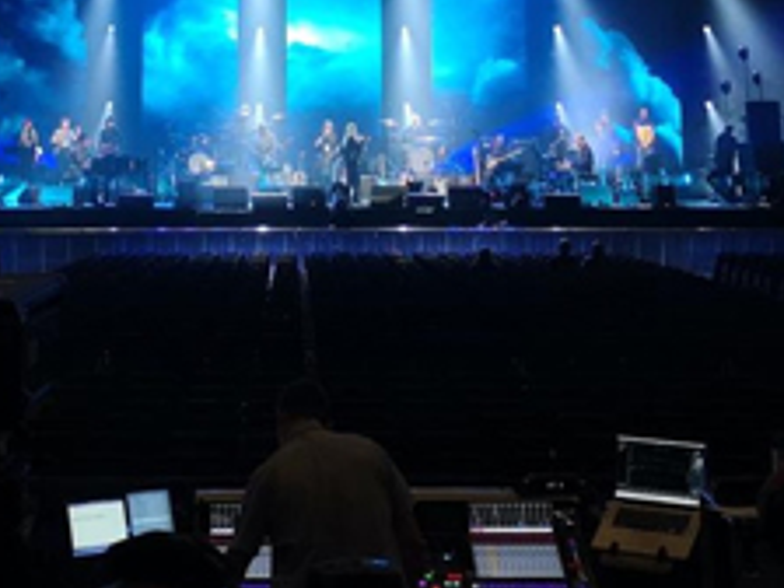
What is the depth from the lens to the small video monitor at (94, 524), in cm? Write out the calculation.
Edges: (68, 530), (128, 524)
Actual size across the line of sight: about 18.6 cm
Size in the image = sqrt((128 - 68)^2 + (530 - 524)^2) = 60 px
Focal length: about 1360 px
Distance from the camera = focal length * actual size / size in the image = 1360 * 18.6 / 60 = 421.6 cm
